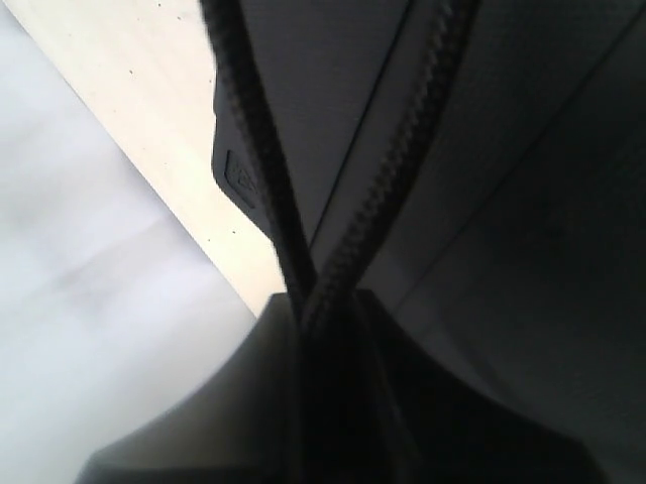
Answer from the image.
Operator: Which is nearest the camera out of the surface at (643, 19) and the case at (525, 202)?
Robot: The surface at (643, 19) is closer.
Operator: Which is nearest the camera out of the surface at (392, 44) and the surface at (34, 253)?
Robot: The surface at (392, 44) is closer.
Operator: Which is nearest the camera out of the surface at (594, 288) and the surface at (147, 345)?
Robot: The surface at (594, 288) is closer.
